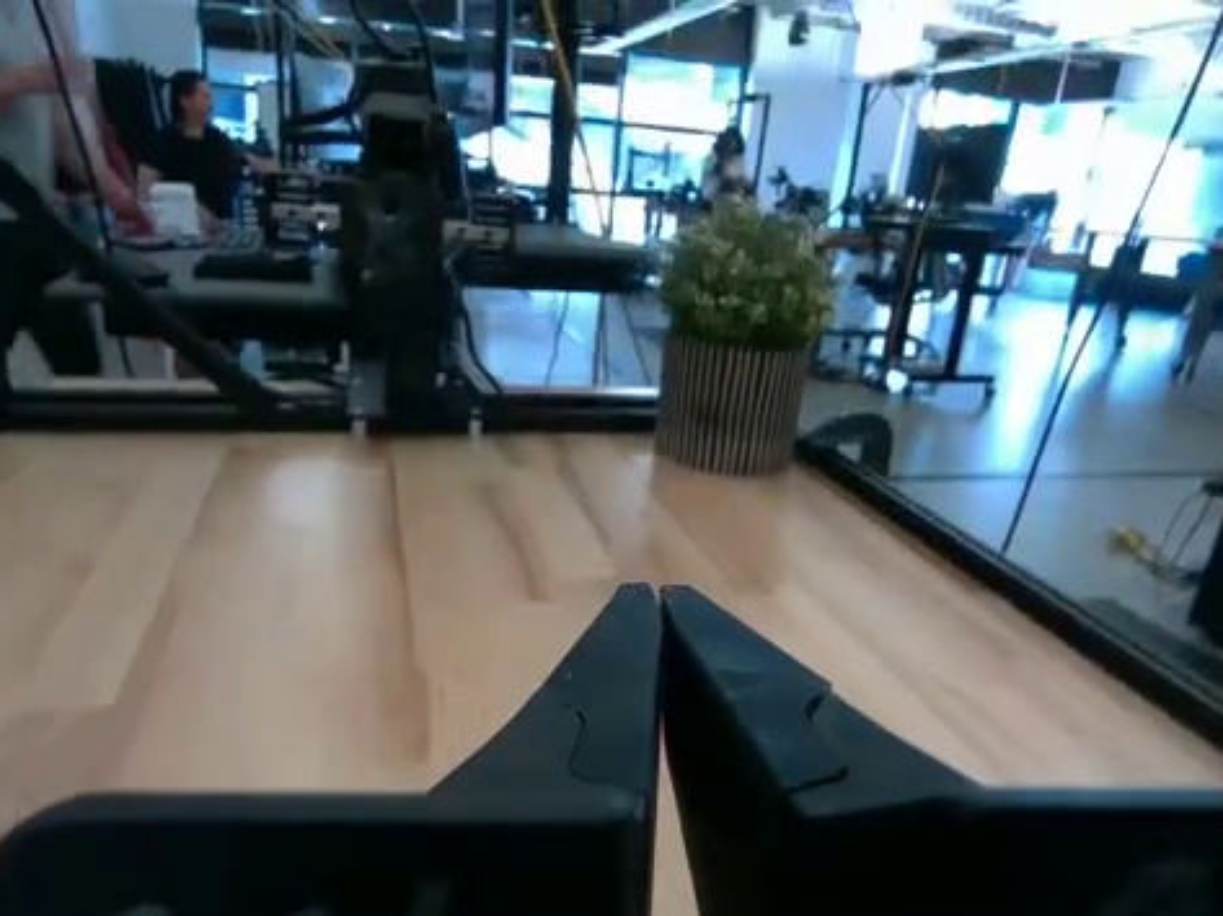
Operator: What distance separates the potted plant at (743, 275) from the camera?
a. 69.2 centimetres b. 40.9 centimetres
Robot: a.
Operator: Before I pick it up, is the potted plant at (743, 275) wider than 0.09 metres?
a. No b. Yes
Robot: b.
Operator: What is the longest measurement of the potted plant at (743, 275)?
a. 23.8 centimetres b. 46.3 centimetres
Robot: a.
